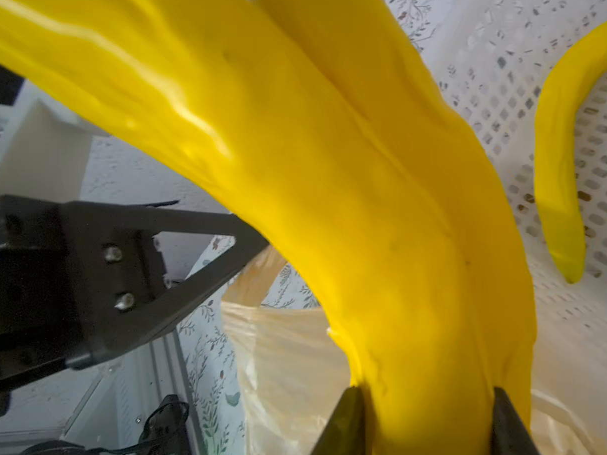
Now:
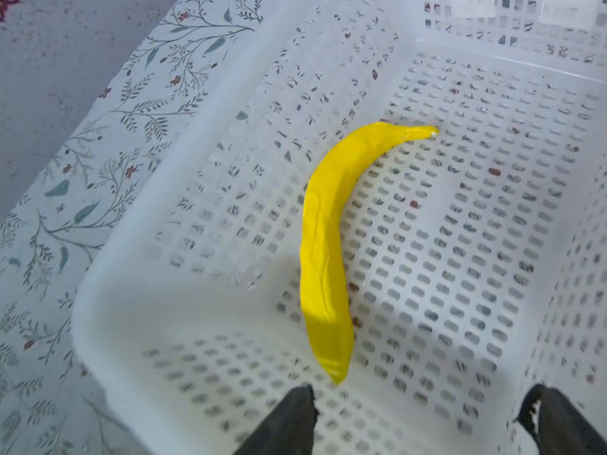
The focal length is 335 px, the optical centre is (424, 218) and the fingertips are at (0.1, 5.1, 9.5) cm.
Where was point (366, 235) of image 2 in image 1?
[602, 142]
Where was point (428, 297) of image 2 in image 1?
out of view
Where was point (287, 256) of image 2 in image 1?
[509, 161]
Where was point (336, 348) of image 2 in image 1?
[571, 246]
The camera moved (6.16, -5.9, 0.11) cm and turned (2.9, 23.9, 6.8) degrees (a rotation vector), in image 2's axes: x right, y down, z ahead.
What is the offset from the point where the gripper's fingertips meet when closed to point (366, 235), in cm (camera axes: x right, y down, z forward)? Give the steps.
Same point in image 1: (602, 142)
Lens distortion: small, but non-square pixels can throw off triangulation
Estimated depth ≈ 27.7 cm
Right of the camera = (x − centre x) × depth ÷ focal length = (366 − 424) × 27.7 ÷ 335 = -4.8 cm
Down from the camera = (y − centre y) × depth ÷ focal length = (235 − 218) × 27.7 ÷ 335 = 1.4 cm
From the fingertips = (right, down, depth) − fingertips = (-4.8, 1.4, 27.7) − (0.1, 5.1, 9.5) = (-4.9, -3.7, 18.2) cm
Between the fingers? no
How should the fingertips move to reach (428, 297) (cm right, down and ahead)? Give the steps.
Same point in image 1: out of view, so can't triangulate
Estimated depth ≈ 24.9 cm
Right of the camera ≈ 0.3 cm
Down from the camera ≈ 5.5 cm
From the fingertips = (right, down, depth) − fingertips = (0.3, 5.5, 24.9) − (0.1, 5.1, 9.5) = (0.2, 0.4, 15.4) cm
Between the fingers? no
